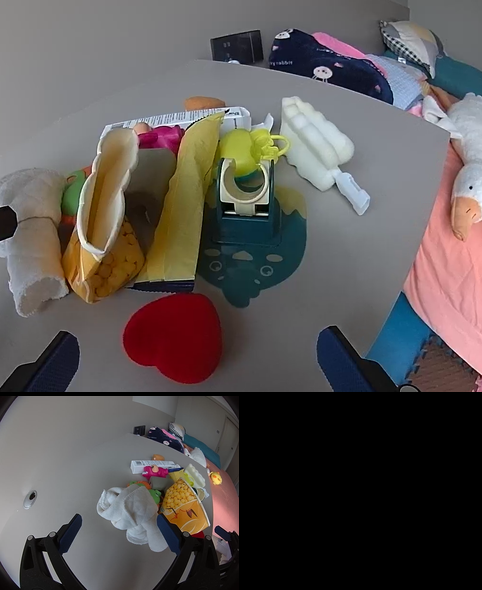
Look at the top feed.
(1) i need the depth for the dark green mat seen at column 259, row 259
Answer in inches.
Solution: 6.9 in.
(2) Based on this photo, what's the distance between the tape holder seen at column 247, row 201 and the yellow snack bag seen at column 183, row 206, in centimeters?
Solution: 4.0 cm.
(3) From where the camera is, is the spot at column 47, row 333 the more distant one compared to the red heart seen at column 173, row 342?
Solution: Yes.
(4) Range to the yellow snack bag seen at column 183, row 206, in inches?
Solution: 6.8 in.
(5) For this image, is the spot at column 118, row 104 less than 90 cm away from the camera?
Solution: Yes.
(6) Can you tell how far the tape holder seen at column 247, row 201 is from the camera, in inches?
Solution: 6.4 in.
